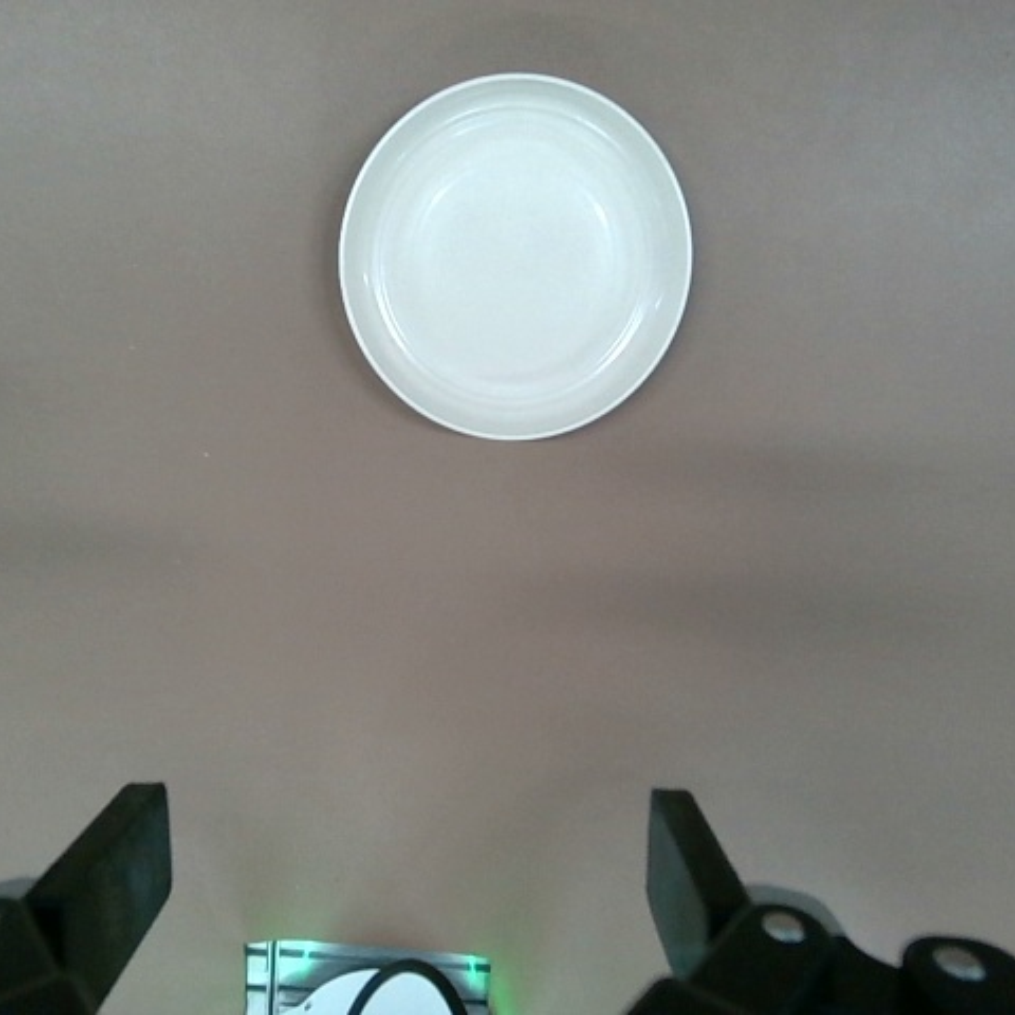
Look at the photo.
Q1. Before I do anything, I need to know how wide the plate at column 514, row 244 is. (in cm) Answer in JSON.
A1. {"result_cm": 19.9}

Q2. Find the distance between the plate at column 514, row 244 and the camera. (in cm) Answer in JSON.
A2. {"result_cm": 47.3}

